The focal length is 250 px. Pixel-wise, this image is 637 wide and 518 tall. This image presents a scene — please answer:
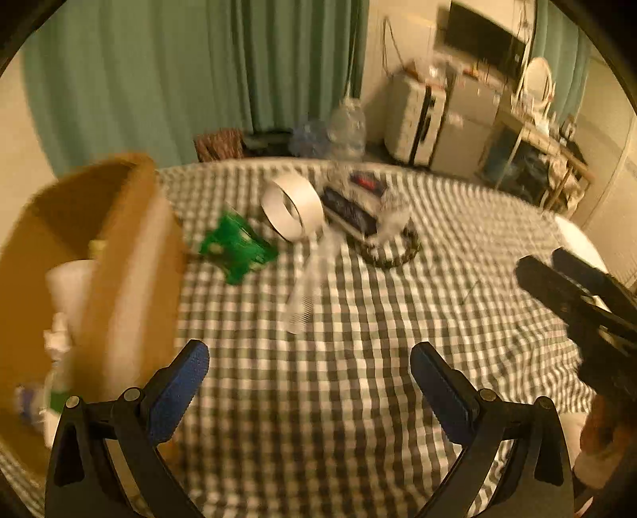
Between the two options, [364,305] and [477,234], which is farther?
[477,234]

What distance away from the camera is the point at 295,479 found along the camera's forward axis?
0.15 m

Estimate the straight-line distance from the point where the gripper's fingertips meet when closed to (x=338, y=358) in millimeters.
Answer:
105

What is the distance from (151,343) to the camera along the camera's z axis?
0.15m

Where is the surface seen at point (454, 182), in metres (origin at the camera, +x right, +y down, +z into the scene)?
(0.260, -0.159, 0.360)

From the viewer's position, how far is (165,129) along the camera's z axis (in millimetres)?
761

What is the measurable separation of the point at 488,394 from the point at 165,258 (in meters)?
0.24

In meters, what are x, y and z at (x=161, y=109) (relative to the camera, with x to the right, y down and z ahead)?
(-0.593, -0.656, 0.693)

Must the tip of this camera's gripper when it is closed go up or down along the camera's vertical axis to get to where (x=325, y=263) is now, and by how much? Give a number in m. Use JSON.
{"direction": "up", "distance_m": 0.044}

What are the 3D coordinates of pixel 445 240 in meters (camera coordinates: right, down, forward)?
(0.191, -0.044, 0.302)

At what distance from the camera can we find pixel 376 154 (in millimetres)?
1579

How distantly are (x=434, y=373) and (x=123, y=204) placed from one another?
0.20 meters

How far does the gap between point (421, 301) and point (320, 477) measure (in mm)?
209

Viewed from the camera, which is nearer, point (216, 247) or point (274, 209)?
point (216, 247)

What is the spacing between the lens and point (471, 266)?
27.8 centimetres

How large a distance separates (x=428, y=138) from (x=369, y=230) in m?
1.47

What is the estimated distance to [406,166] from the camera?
1.50 meters

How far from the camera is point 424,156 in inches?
55.02

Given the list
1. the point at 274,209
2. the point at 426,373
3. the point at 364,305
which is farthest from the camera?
the point at 274,209

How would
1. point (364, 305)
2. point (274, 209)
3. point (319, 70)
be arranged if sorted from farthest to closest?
point (319, 70) > point (274, 209) > point (364, 305)

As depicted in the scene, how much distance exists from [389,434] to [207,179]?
40.3cm

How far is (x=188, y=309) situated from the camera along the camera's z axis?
24.0cm

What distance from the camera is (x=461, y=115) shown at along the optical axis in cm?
109.3

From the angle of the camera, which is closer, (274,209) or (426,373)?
(426,373)

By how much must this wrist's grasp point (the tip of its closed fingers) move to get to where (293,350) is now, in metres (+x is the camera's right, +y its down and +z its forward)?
(-0.014, 0.039, 0.092)

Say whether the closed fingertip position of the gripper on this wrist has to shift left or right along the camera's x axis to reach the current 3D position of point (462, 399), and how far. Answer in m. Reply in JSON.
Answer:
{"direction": "right", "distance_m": 0.052}

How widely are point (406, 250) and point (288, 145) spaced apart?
4.421 feet
